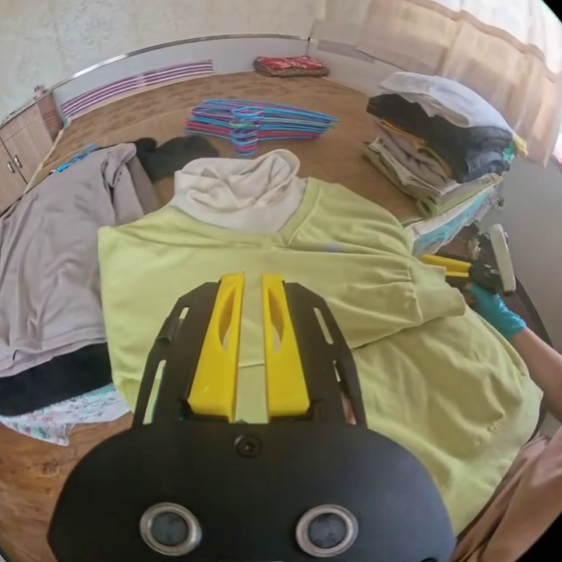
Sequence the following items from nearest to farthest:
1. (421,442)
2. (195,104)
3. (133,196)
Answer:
(421,442) → (133,196) → (195,104)

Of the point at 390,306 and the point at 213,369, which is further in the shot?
the point at 390,306

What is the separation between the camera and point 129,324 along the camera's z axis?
24.8cm

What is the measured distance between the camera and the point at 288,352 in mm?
79

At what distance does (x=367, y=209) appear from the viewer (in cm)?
45.0

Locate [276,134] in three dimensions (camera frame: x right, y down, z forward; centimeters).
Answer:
(-0.6, -48.4, 63.4)

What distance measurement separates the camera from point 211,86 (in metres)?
1.132

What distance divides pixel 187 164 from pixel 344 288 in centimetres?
45.2

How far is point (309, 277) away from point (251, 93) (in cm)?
135.5

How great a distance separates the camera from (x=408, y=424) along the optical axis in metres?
0.223

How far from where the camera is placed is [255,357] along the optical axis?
0.889 feet

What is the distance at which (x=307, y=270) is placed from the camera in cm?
36.3

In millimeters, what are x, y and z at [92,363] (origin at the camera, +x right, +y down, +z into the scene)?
(-291, 134, 250)

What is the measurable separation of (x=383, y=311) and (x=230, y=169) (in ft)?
1.462

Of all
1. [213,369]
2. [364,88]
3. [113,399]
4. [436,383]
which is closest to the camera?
[213,369]

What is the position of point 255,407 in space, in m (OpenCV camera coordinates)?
(-0.028, 0.150, 0.237)

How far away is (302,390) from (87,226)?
52.2cm

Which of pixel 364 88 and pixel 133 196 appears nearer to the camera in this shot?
pixel 133 196

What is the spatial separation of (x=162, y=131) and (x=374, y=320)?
99.5 centimetres

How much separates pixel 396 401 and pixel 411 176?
0.574 meters

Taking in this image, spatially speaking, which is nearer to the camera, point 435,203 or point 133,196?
point 133,196

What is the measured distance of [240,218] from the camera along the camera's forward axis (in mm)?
413

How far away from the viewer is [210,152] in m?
0.519
